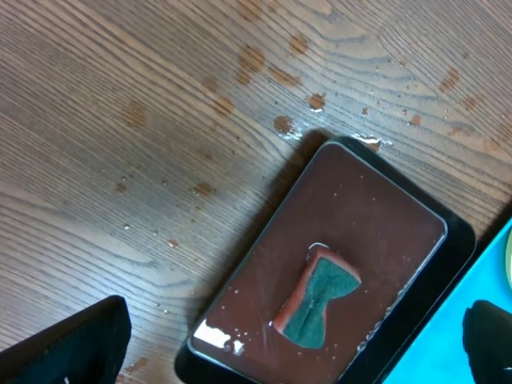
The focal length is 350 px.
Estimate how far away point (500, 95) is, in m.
0.35
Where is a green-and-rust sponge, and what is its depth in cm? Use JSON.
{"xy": [331, 278], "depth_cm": 33.0}
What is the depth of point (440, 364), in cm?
40.4
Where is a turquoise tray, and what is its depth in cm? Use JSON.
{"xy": [432, 363], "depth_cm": 40.2}
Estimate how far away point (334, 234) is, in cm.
34.7
